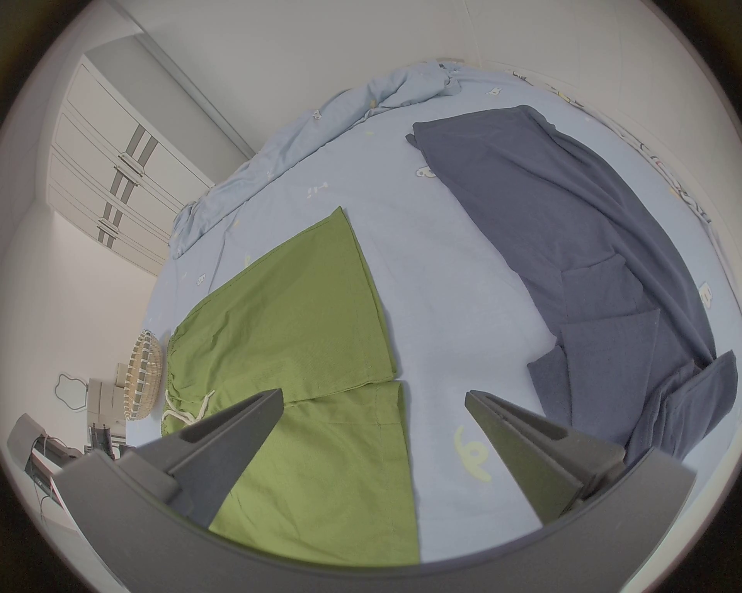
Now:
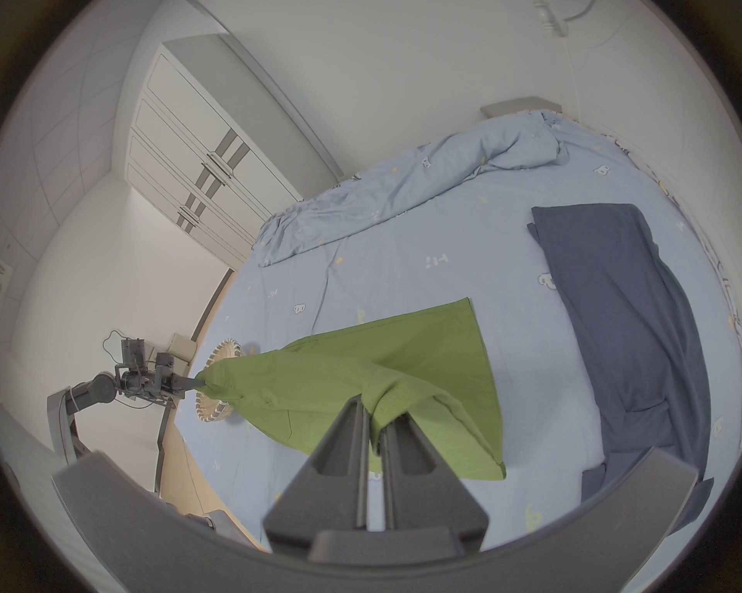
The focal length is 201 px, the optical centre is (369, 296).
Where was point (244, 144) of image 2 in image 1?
[152, 138]
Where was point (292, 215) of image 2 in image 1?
[202, 200]
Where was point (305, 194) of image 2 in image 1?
[217, 181]
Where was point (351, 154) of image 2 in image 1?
[263, 135]
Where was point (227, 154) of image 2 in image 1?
[137, 152]
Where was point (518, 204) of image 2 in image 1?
[402, 127]
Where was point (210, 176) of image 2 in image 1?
[123, 179]
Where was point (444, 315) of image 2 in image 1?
[318, 230]
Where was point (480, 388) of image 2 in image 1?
[355, 285]
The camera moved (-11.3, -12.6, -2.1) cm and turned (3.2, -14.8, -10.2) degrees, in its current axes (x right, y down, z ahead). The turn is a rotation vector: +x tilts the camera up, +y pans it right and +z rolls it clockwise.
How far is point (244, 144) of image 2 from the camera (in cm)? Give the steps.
Match in image 1: (152, 138)
Lens distortion: too large to triangulate
Depth ≈ 88.5 cm
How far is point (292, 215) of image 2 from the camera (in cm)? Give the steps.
Match in image 1: (202, 200)
Lens distortion: too large to triangulate
Depth ≈ 100.3 cm
